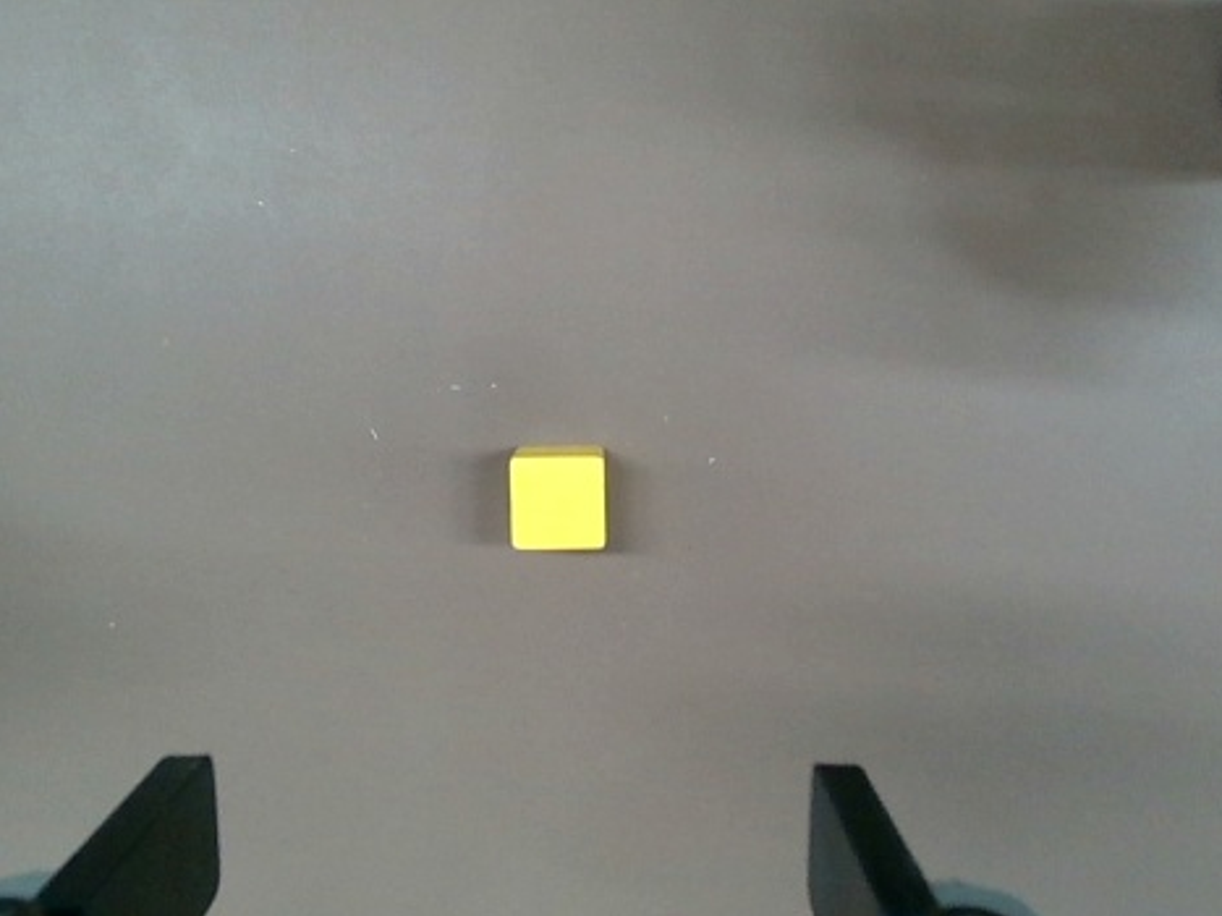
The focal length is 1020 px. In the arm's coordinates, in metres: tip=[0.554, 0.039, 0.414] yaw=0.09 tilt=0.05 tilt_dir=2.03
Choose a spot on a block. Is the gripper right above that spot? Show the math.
Block: at (561, 498)
Spot straight below the gripper: (576, 485)
Error right in the picture ≈ -0.008 m
Error up in the picture ≈ -0.006 m
Picture right, in the arm's axes = (cos(yaw), sin(yaw)) = (cos(0.09), sin(0.09)) = (0.996, 0.090)
Picture up, in the arm's axes = (-sin(yaw), cos(yaw)) = (-0.090, 0.996)
Move = error right × picture right + error up × picture up = -0.008 × (0.996, 0.090) + (-0.006) × (-0.090, 0.996) = (-0.007, -0.007) m
Target = tip + move = (0.554, 0.039) + (-0.007, -0.007) = (0.547, 0.032) m
Length of the move = √((-0.007)² + (-0.007)²) = 0.010 m
Lined up (within 0.02 m)? 0.010 < 0.02, so yes
